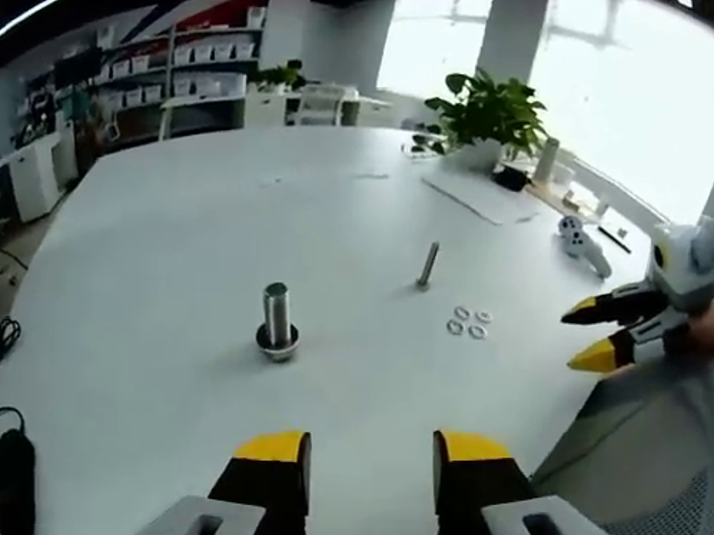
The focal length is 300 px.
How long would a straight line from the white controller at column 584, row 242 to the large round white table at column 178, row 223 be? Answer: ~76 cm
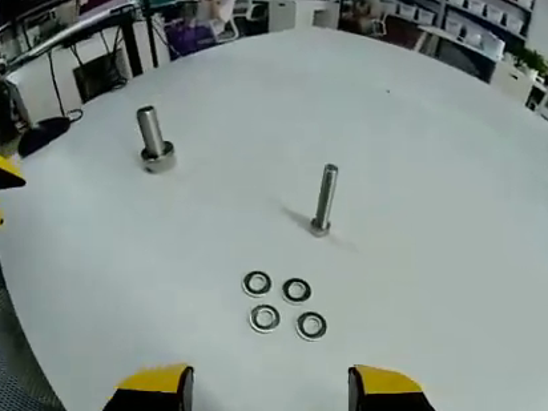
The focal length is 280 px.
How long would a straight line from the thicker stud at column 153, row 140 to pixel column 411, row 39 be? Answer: ~477 cm
